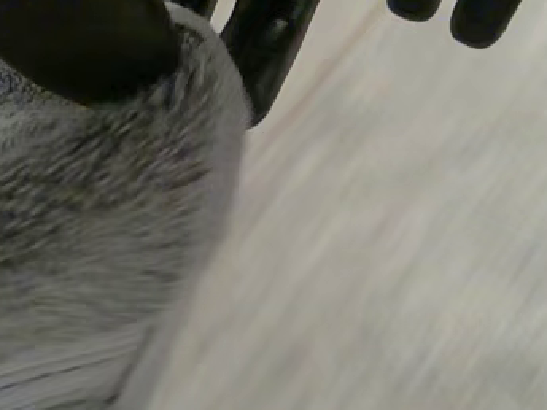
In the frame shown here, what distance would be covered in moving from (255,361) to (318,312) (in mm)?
71

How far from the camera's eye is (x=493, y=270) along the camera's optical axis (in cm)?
55.3

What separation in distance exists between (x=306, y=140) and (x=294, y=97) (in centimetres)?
5.3

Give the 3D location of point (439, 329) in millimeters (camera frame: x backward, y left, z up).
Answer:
(-543, -140, -105)

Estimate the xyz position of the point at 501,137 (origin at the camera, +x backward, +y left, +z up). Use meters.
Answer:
(-0.595, -0.212, 0.063)

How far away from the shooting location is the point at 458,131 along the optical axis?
0.61 m

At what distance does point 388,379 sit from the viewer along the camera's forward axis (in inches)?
21.07

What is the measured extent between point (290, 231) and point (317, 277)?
0.171 ft

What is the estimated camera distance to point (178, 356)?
0.57 meters

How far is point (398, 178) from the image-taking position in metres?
0.60

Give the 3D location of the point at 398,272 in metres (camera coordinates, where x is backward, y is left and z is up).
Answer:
(-0.568, -0.110, -0.060)

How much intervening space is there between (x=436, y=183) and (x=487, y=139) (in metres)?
0.07

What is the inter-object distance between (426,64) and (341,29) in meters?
0.10

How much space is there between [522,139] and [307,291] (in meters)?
0.24

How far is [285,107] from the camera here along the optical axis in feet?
2.14

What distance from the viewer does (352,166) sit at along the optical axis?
613 millimetres

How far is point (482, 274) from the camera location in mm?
553

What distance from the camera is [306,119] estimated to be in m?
0.64
